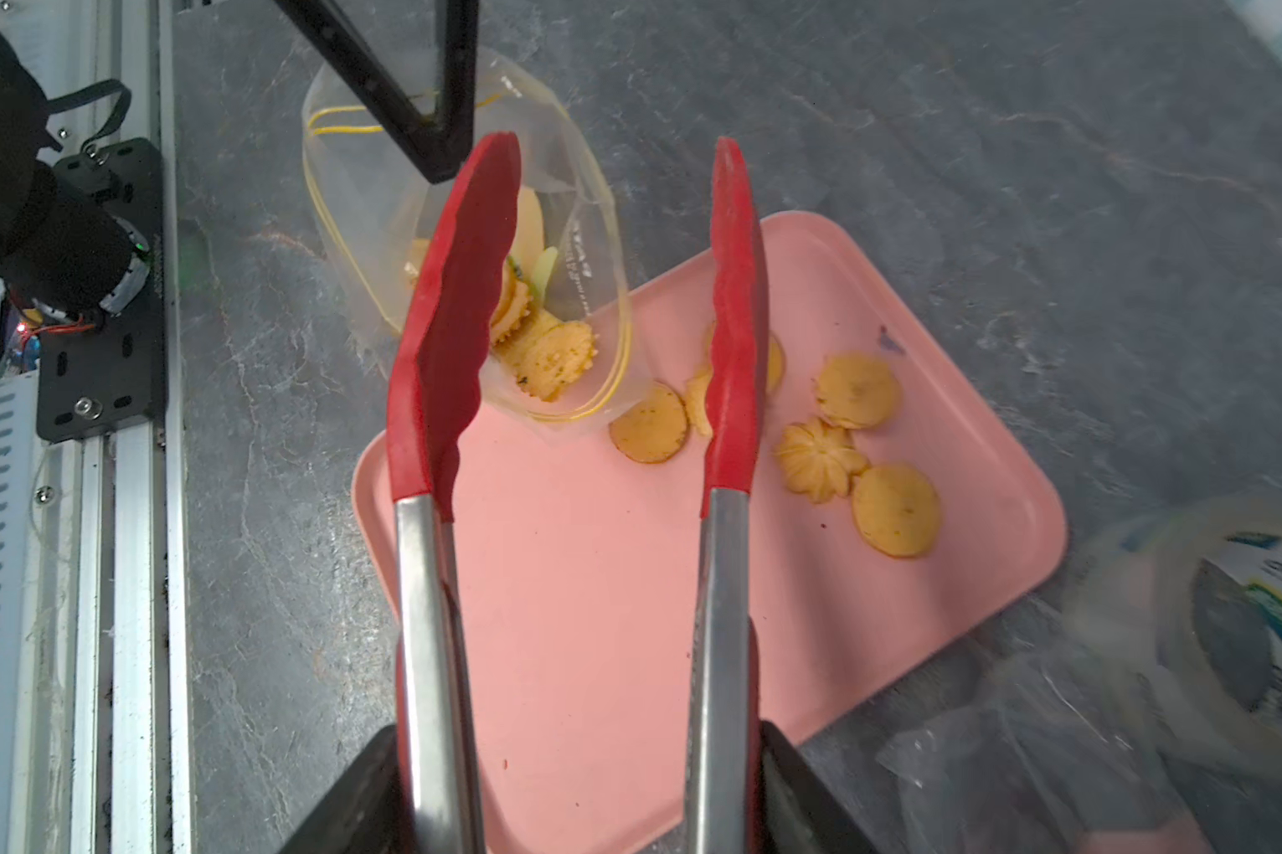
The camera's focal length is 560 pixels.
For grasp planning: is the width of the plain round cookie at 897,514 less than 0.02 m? Nope
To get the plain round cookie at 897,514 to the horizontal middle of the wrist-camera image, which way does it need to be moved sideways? Left
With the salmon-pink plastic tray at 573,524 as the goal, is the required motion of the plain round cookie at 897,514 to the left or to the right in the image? Left
